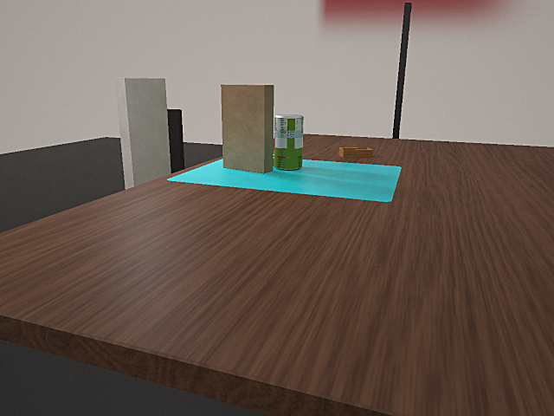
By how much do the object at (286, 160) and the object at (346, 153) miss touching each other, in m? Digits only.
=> 0.184
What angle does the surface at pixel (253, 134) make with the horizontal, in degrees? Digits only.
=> 90
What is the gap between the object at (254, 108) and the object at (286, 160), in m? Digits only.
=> 0.015
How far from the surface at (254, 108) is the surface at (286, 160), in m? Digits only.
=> 0.137
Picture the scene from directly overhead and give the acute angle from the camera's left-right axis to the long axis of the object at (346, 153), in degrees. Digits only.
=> 7
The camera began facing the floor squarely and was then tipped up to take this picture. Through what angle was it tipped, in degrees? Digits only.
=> 73
